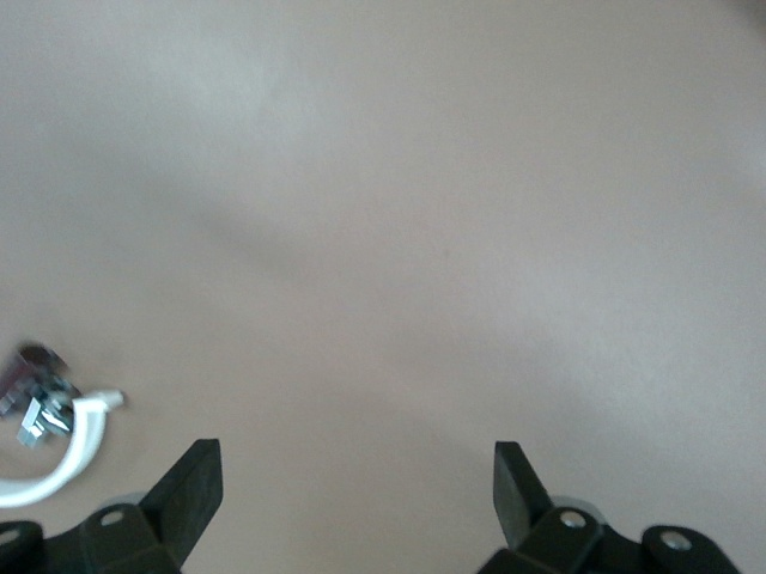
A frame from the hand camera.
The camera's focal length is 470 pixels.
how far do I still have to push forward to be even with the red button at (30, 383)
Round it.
About 0.21 m, forward only.
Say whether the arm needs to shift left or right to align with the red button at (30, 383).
Hmm, left.
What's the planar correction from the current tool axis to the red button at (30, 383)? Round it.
It's 0.29 m left and 0.03 m down in the gripper's frame.
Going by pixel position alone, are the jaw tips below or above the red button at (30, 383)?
In the photo, the jaw tips are below the red button at (30, 383).
